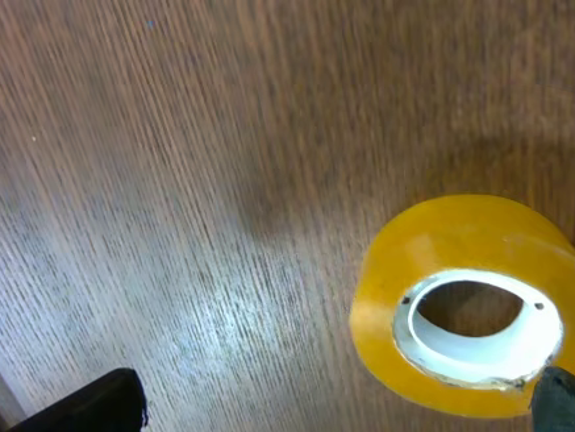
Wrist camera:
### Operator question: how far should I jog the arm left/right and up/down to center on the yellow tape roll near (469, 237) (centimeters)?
right: 2.7 cm; up: 3.3 cm

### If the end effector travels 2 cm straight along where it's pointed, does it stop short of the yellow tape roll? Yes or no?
no

